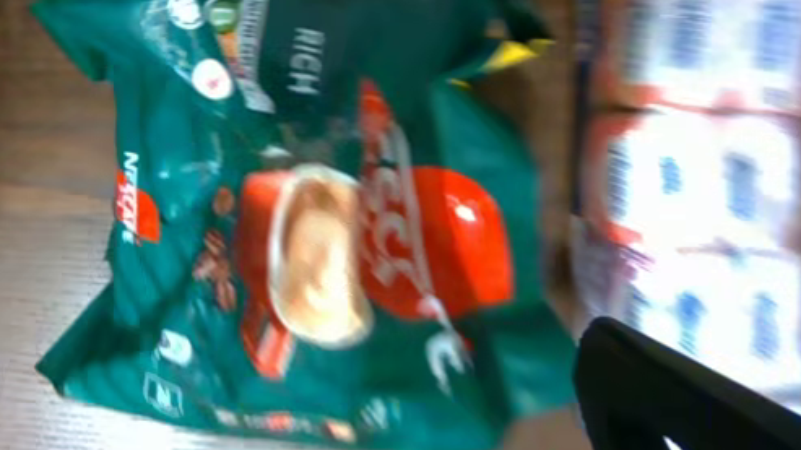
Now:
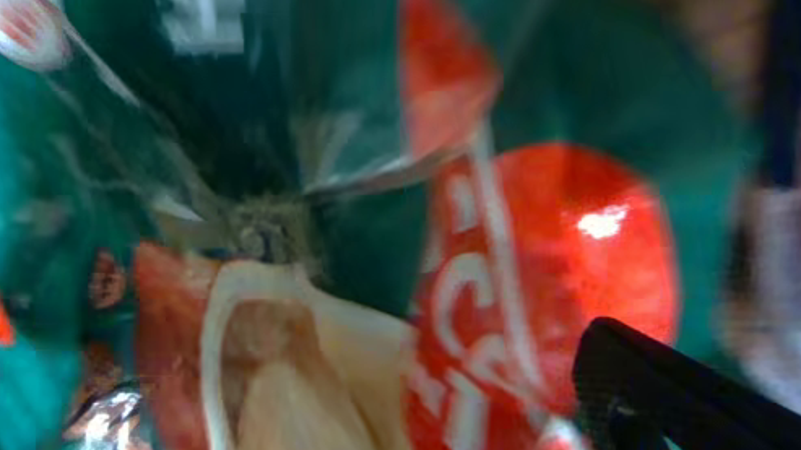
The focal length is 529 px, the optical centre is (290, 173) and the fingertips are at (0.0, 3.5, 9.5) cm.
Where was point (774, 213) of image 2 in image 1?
[575, 228]
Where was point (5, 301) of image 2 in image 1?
[162, 215]
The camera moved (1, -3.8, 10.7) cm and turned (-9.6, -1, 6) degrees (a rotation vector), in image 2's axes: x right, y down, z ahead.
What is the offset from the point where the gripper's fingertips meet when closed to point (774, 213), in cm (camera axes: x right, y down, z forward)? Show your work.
In image 1: (575, 228)
Lens distortion: small
With the camera's turn undone = (575, 228) rotated by (9.6, 1, -6) degrees = (587, 108)
Parallax in x = 587 - 774 = -187 px
Pixels from centre = 587 - 290 = 297 px
Depth = (focal length · move right - pixels from centre · move ahead) / parallax = (529 · 1 - 297 · 10.7) / (-187) = (529 - 3177.9) / (-187) = -2648.9 / (-187) = 14.2 cm
Right of the camera = (x - centre x) · depth / focal length = (774 - 290) · 14.2 / 529 = 13.0 cm
Down from the camera = (y - centre y) · depth / focal length = (213 - 173) · 14.2 / 529 = 1.1 cm
From the fingertips = (right, down, depth) - fingertips = (13.0, 1.1, 14.2) - (0.0, 3.5, 9.5) = (13.0, -2.4, 4.7) cm
Would closing now pinch that exact spot? no
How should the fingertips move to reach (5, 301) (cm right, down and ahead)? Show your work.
In image 1: (162, 215)
Lens distortion: small
With the camera's turn undone = (162, 215) rotated by (9.6, 1, -6) degrees = (172, 139)
Parallax in x = 172 - 5 = 167 px
Pixels from centre = 172 - 290 = -118 px
Depth = (focal length · move right - pixels from centre · move ahead) / parallax = (529 · 1 - (-118) · 10.7) / 167 = (529 - (-1262.6)) / 167 = 1791.6 / 167 = 10.7 cm
Right of the camera = (x - centre x) · depth / focal length = (5 - 290) · 10.7 / 529 = -5.8 cm
Down from the camera = (y - centre y) · depth / focal length = (301 - 173) · 10.7 / 529 = 2.6 cm
From the fingertips = (right, down, depth) - fingertips = (-5.8, 2.6, 10.7) - (0.0, 3.5, 9.5) = (-5.8, -0.9, 1.2) cm
Would closing now pinch that exact spot? no
